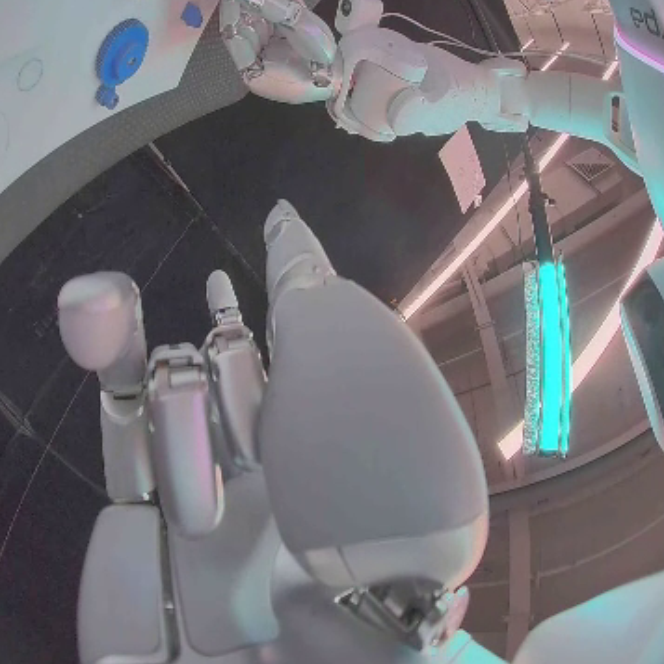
<question>Is pixel (157, 203) further away from the camera than pixel (460, 372)? (Y/N)</question>
<answer>N</answer>
<question>How far from the camera would you say pixel (346, 272) is in metres? Tell me briefly.</question>
<answer>1.18 metres.</answer>
<question>Pixel (501, 341) or pixel (438, 302), which one's closer? Answer in a sentence.</question>
<answer>Pixel (501, 341) is closer.</answer>
<question>Tell me the distance from the viewpoint to pixel (441, 350). (Unit: metres) Tell me briefly.</question>
<answer>Roughly 2.99 metres from the viewpoint.</answer>
<question>Please determine how far apart pixel (441, 350) and pixel (501, 341) are. (Unit: metres) Tell me briefly.</question>
<answer>Estimated: 0.73 metres.</answer>
<question>How far away does pixel (451, 330) sit from the point where this was shot in metres? Answer in a sentence.</question>
<answer>It's about 2.96 metres away.</answer>
<question>how far between pixel (346, 272) and pixel (157, 203)
(Unit: metres) Tell me briefly.</question>
<answer>Straight line: 0.86 metres.</answer>
